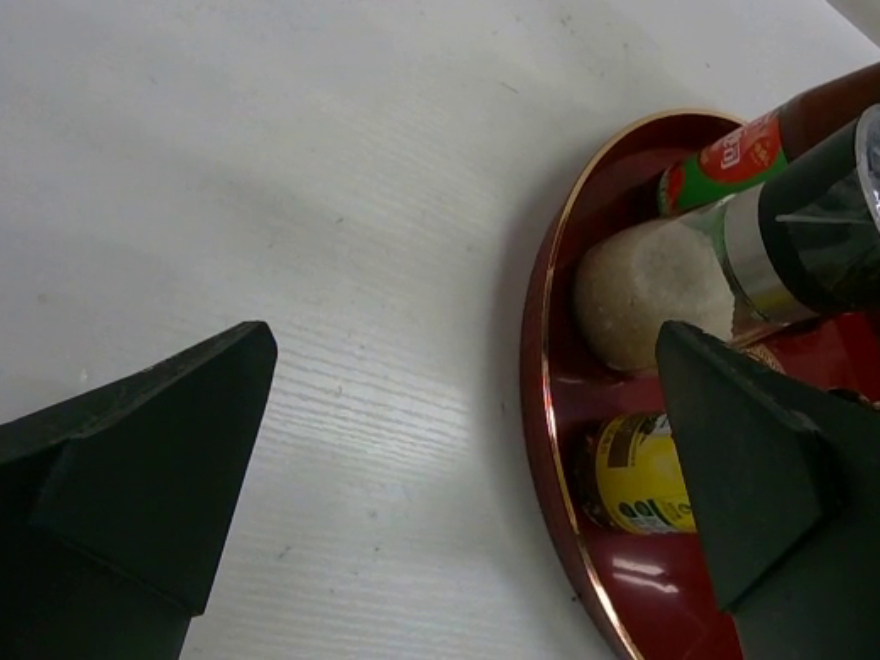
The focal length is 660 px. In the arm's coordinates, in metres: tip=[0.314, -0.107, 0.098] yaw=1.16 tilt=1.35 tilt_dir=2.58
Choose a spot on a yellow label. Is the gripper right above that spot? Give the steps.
Yellow label: pixel (640, 478)
Spot straight below the gripper: (322, 405)
Gap right in the picture ≈ 0.100 m
Gap up in the picture ≈ -0.021 m
Picture right, in the arm's axes = (cos(yaw), sin(yaw)) = (cos(1.16), sin(1.16)) = (0.399, 0.917)
Picture up, in the arm's axes = (-sin(yaw), cos(yaw)) = (-0.917, 0.399)
Move = gap right · picture right + gap up · picture up = 0.100 · (0.399, 0.917) + (-0.021) · (-0.917, 0.399) = (0.059, 0.083) m
New position = tip + move = (0.314, -0.107) + (0.059, 0.083) = (0.373, -0.024) m
Length of the move = √(0.059² + 0.083²) = 0.102 m
Lined up (within 0.02 m)? 0.102 ≥ 0.02, so no
